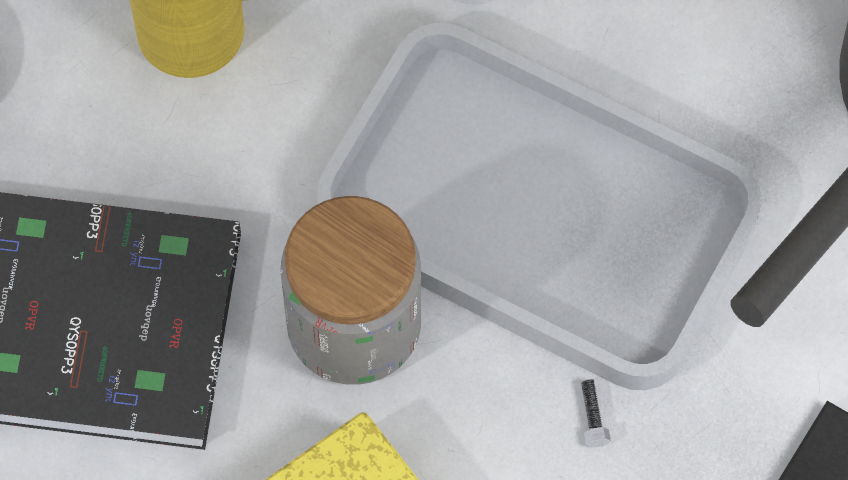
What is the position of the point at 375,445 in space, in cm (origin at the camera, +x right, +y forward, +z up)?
(-2.7, 169.2, -11.5)

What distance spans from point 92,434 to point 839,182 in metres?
0.45

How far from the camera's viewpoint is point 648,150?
1.79 m

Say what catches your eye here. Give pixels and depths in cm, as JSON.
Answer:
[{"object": "jar", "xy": [352, 290], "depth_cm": 164.7}, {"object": "tray", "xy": [548, 203], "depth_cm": 178.2}]

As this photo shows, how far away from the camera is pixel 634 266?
5.797 ft

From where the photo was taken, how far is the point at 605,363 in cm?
172.2

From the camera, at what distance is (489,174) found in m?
1.79

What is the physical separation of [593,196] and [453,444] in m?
0.17

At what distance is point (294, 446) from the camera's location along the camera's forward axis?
172.9 centimetres

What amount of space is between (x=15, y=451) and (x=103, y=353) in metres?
0.07

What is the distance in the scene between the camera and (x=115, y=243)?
1754mm

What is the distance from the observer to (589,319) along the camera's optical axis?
1.75 m

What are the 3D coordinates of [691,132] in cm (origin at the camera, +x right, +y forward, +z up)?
(15.9, 180.2, 6.4)

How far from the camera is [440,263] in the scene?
176.8 cm

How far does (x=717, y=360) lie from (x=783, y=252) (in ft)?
0.40
